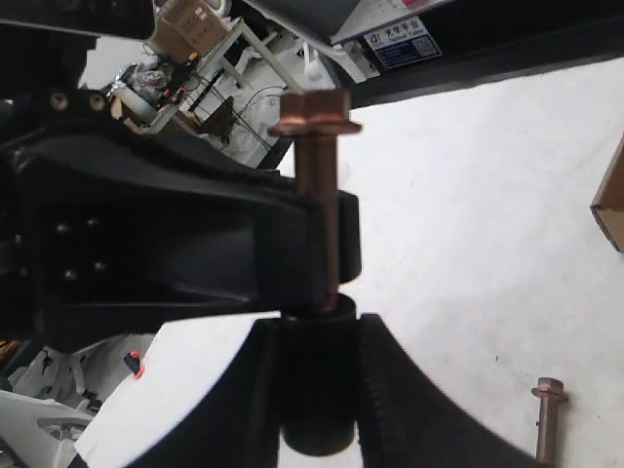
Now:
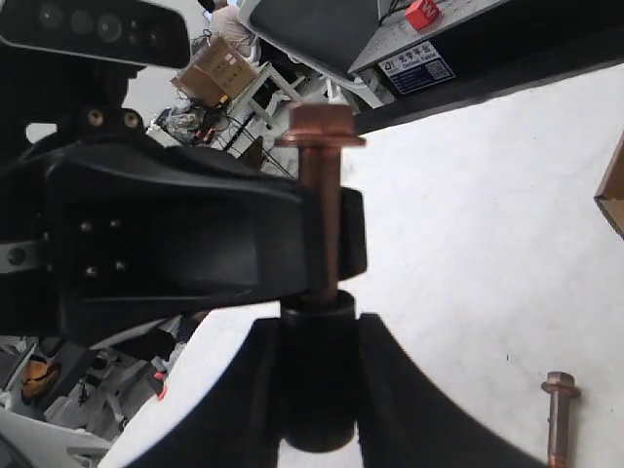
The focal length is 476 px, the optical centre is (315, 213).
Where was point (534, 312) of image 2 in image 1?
[524, 313]
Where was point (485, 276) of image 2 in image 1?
[474, 273]
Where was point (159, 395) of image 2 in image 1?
[136, 374]
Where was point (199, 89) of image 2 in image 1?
[167, 44]
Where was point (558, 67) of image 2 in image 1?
[549, 56]
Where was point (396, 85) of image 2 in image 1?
[380, 59]
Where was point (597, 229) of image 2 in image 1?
[588, 233]
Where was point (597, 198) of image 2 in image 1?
[593, 207]
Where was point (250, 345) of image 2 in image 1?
on the gripper
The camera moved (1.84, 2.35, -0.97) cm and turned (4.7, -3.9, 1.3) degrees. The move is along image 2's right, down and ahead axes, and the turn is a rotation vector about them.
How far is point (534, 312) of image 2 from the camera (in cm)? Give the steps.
Same point in image 1: (524, 313)
Lens distortion: small
Without the rotation = (524, 313) rotated by (-4.7, 3.9, -1.3) degrees = (572, 353)
Parallax in y = 353 − 312 = 41 px
Pixels from centre = 353 − 213 = 140 px
Depth = (focal length × move down − pixels from centre × move ahead) / parallax = (476 × 2.35 − 140 × (-0.97)) / 41 = (1118.6 − (-135.8)) / 41 = 1254.4 / 41 = 30.6 cm
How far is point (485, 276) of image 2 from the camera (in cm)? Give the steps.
Same point in image 1: (474, 273)
Lens distortion: small
Without the rotation = (474, 273) rotated by (-4.7, 3.9, -1.3) degrees = (515, 311)
Parallax in y = 311 − 276 = 35 px
Pixels from centre = 311 − 213 = 98 px
Depth = (focal length × move down − pixels from centre × move ahead) / parallax = (476 × 2.35 − 98 × (-0.97)) / 35 = (1118.6 − (-95.06)) / 35 = 1213.66 / 35 = 34.7 cm
